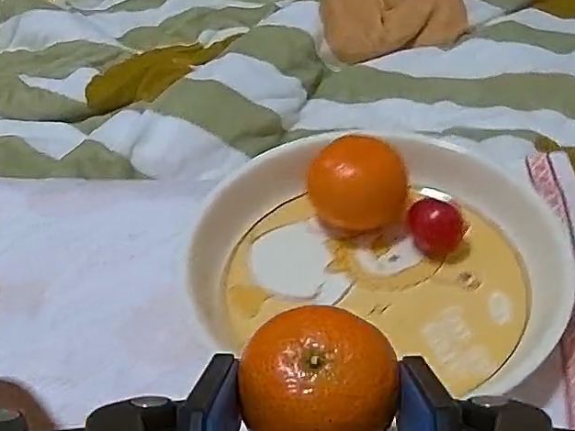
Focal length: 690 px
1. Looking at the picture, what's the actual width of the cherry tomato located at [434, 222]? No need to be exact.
about 0.03 m
